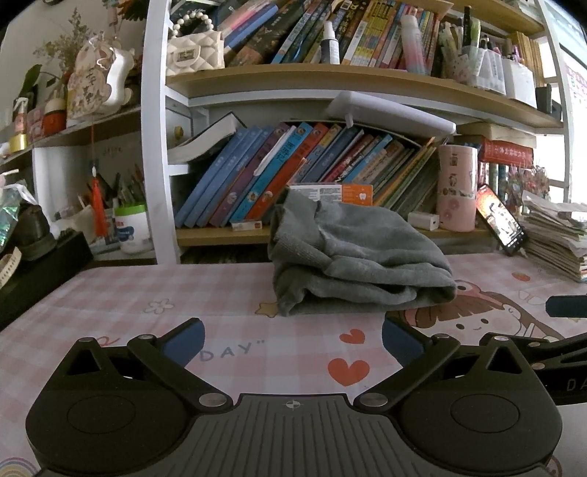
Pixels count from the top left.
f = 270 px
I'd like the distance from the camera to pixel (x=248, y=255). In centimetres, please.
50.9

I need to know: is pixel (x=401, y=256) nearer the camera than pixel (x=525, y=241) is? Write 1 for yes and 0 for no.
1

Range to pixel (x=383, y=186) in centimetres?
50.3

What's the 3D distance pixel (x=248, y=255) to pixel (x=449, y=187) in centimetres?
40.0

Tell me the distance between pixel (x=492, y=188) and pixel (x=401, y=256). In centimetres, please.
40.3

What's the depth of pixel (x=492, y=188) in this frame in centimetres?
47.7

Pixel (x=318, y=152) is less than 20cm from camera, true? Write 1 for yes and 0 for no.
0

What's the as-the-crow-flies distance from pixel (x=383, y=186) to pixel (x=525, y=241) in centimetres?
33.6

